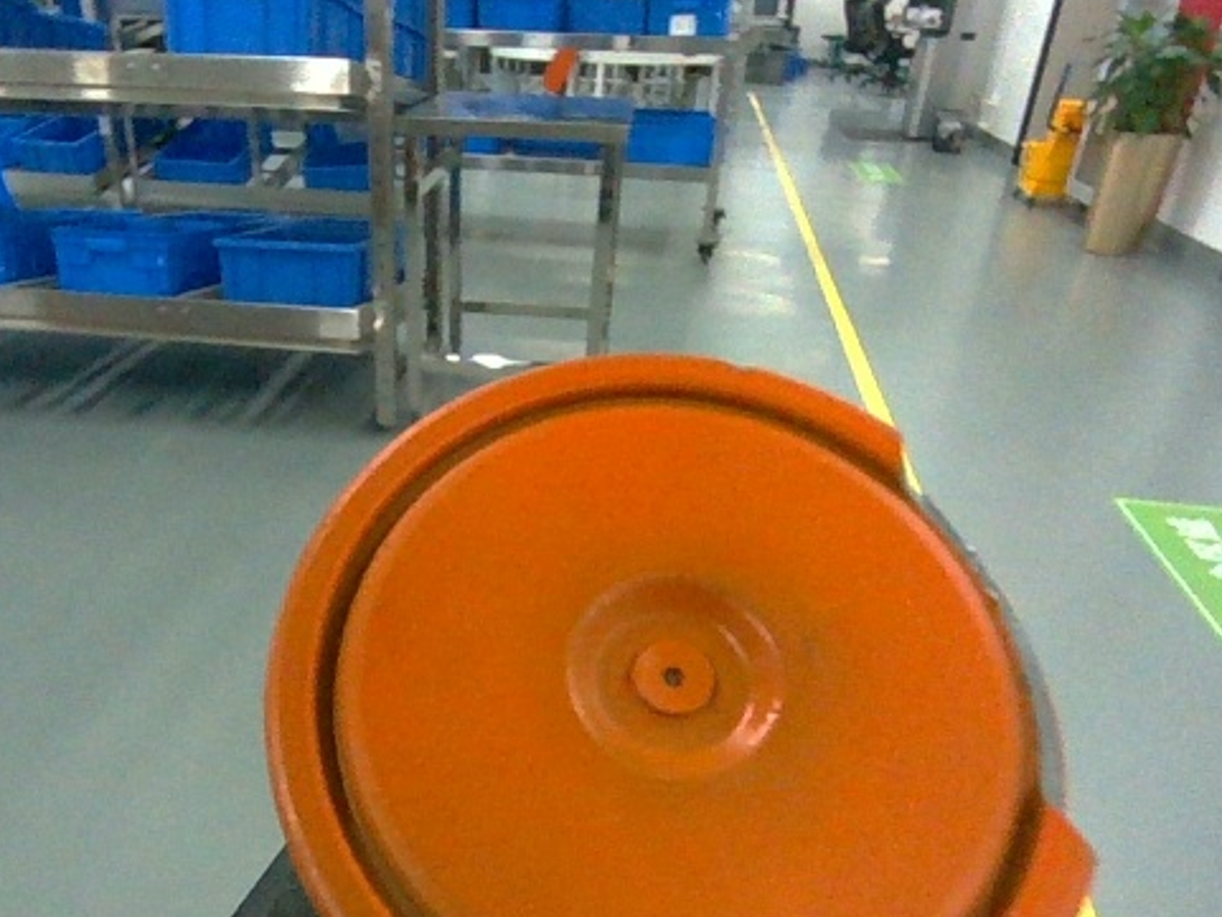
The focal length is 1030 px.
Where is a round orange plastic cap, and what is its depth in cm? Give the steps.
Location: (651, 730)
Opposite edges: (319, 909), (1000, 608)
Span in the image = sqrt((1000 - 319)**2 + (909 - 608)**2) = 745 px
Physical span ~ 4.8 cm
Distance from the camera = focal length * physical span / span in the image = 1030 * 4.8 / 745 = 6.6 cm
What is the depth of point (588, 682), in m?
0.068
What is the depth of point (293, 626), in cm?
6.7
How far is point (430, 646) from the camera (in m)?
0.067
